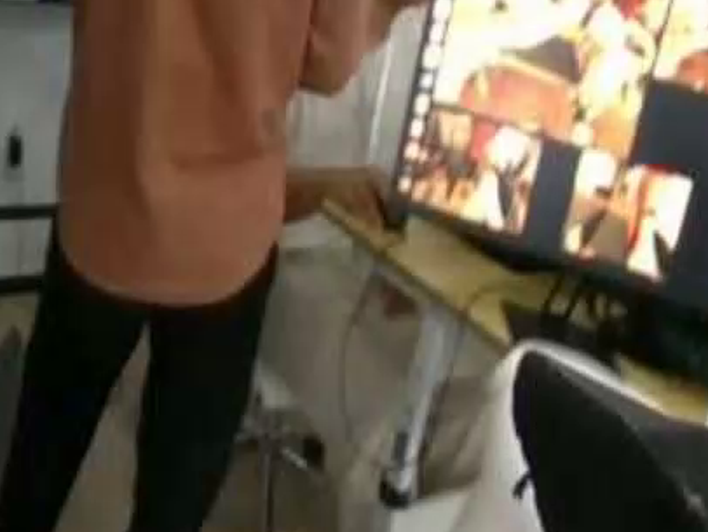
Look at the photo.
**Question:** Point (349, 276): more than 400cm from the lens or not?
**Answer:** no

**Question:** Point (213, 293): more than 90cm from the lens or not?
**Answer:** yes

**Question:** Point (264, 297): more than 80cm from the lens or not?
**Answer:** yes

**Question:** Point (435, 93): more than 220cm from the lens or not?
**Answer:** no

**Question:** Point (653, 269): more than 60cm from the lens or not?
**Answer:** yes

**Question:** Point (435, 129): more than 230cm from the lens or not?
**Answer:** no

